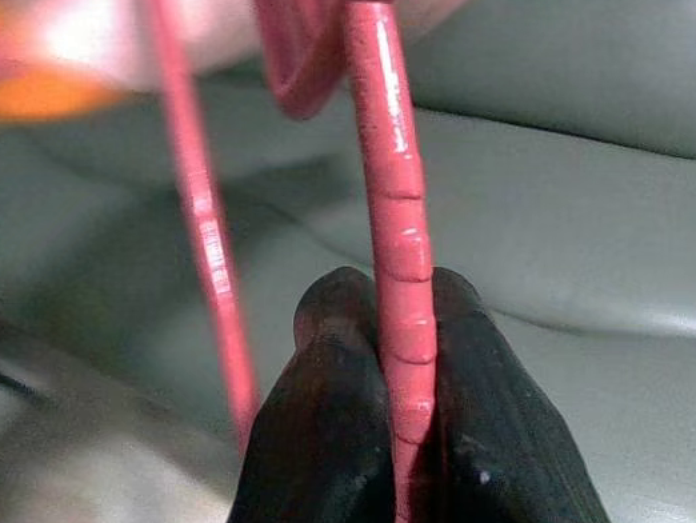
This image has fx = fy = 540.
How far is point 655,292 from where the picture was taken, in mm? 518
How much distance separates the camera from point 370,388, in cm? 6.4
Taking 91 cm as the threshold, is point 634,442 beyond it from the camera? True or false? false
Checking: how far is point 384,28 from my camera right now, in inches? 2.5
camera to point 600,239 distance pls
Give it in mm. 561
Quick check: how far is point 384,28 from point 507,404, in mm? 46
